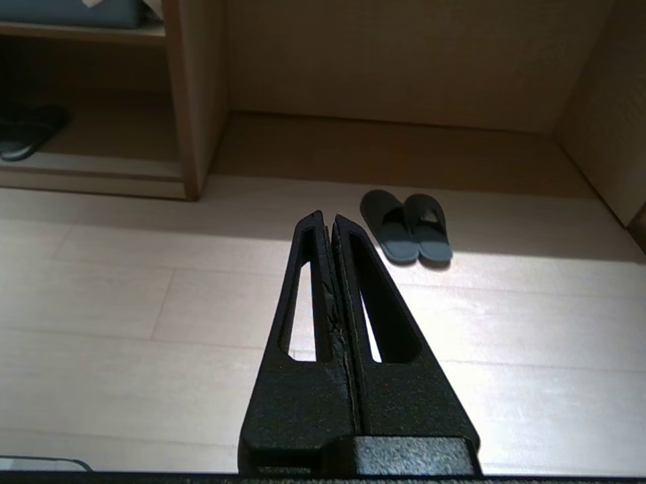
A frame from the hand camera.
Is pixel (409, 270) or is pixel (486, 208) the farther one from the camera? Pixel (486, 208), it's more distant.
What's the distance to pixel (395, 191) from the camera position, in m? Its depth is about 1.28 meters.
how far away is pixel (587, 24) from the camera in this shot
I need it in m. About 1.36 meters from the camera.
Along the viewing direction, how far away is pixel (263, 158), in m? Looks like 1.34 meters.
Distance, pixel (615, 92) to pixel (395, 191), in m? approx 0.70 meters
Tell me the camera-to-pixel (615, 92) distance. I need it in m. 1.30 meters.
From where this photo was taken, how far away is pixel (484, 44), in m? About 1.40 meters.
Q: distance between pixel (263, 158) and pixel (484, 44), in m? Close to 0.79 meters.
